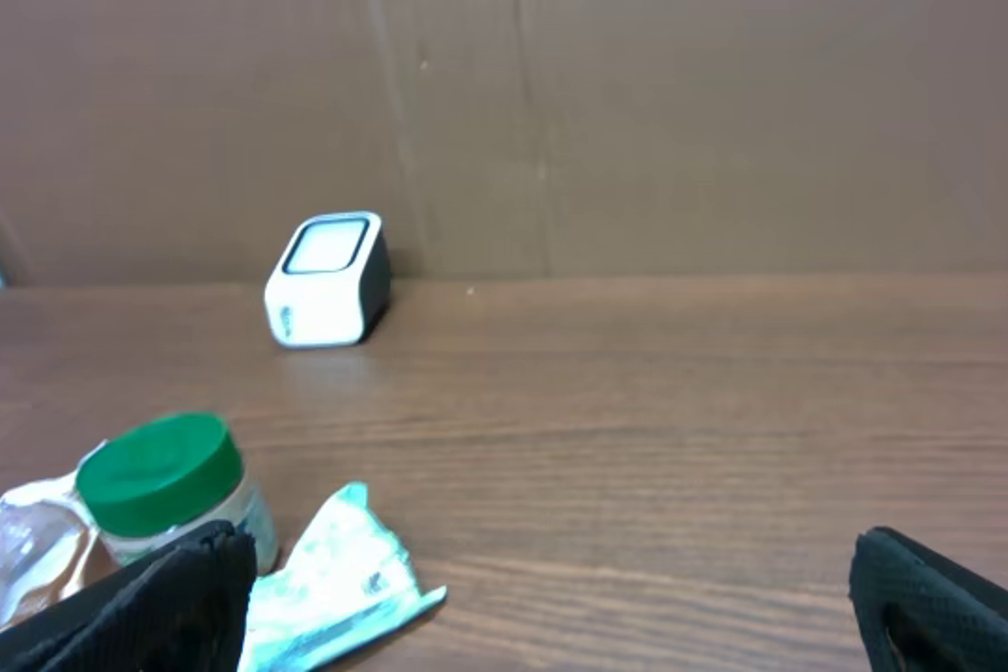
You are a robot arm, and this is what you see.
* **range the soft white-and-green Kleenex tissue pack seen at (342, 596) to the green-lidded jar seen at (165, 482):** 9 cm
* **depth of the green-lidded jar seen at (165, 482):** 27 cm
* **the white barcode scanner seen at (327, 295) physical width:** 11 cm
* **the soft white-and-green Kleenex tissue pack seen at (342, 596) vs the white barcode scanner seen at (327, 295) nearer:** the soft white-and-green Kleenex tissue pack
